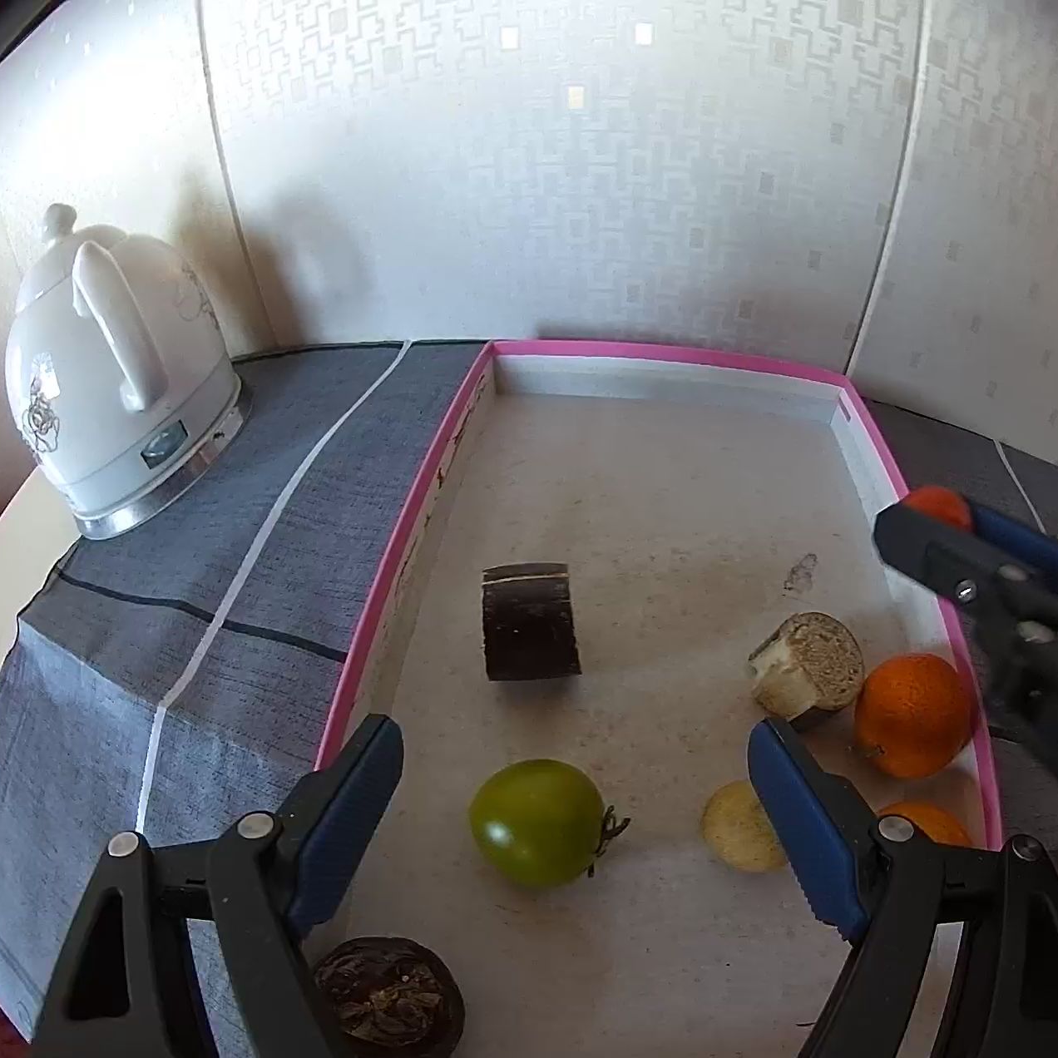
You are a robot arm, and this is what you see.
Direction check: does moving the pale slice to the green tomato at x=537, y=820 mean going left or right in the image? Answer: left
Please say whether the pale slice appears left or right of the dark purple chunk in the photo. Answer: right
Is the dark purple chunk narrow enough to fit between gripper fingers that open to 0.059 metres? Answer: Yes.
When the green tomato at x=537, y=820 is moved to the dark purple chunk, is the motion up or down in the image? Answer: up
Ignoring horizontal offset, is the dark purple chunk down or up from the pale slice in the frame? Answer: up
